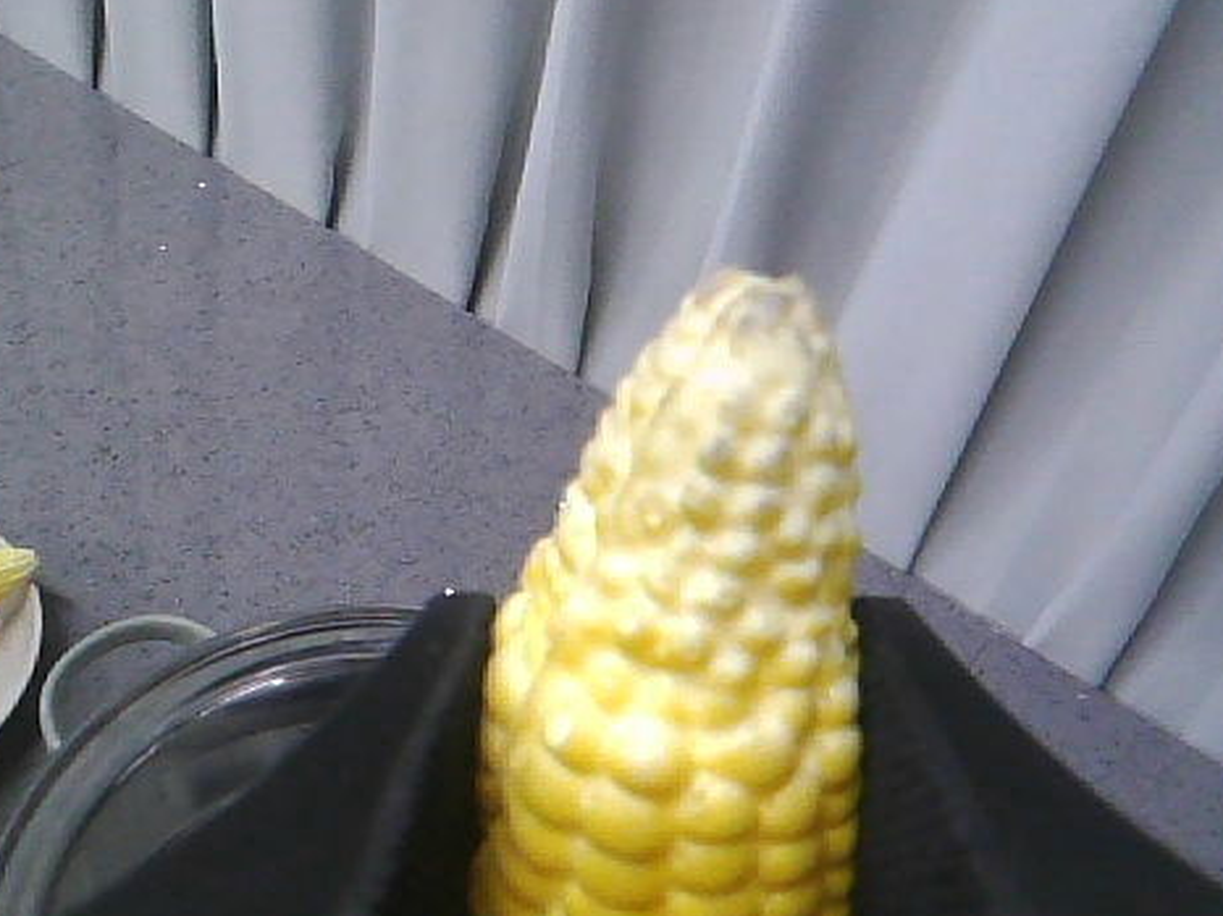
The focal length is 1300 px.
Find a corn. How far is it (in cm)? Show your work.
Location: (670, 744)
Opposite edges: (495, 652), (854, 660)
Span in pixels = sqrt((854 - 495)^2 + (660 - 652)^2) = 359 px
True span ≈ 2.9 cm
Distance = focal length * true span / span in pixels = 1300 * 2.9 / 359 = 10.5 cm
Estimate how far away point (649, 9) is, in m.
0.69
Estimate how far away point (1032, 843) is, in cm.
8.0
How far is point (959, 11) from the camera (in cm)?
60.4
